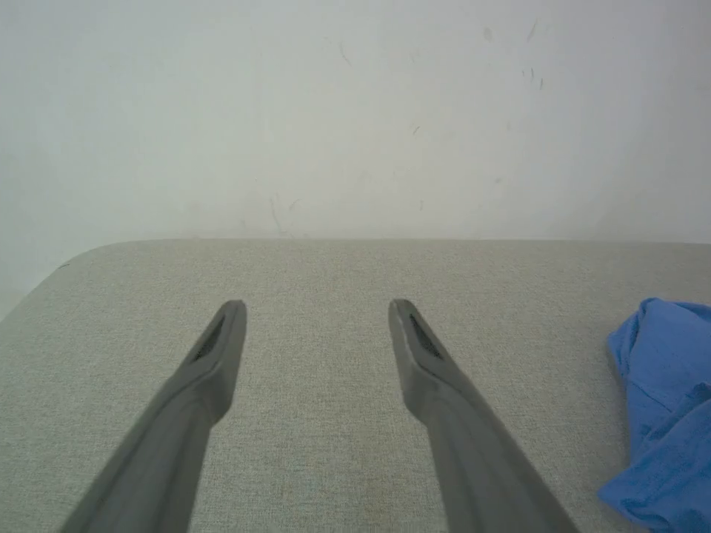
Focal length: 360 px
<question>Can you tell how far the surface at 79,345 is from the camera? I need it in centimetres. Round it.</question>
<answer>33 cm</answer>
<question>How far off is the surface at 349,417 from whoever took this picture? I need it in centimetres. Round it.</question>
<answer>27 cm</answer>
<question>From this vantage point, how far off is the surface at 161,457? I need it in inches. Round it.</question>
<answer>2 in</answer>
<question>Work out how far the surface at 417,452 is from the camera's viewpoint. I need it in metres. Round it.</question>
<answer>0.25 m</answer>
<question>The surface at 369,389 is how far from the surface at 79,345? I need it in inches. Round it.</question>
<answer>11 in</answer>
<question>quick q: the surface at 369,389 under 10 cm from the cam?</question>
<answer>no</answer>
